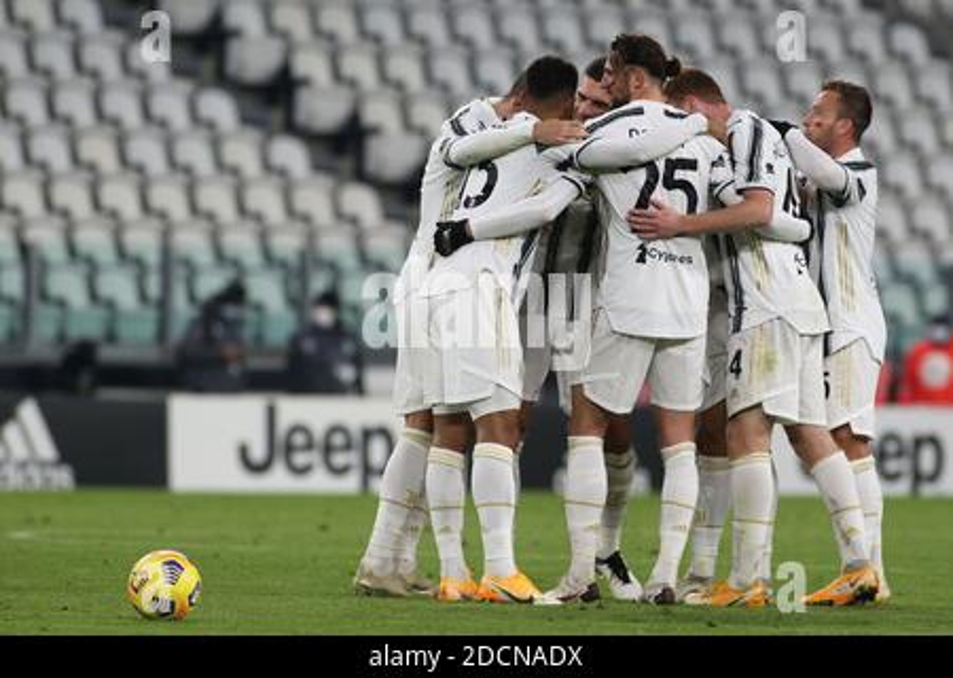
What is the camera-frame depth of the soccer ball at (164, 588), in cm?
882.0
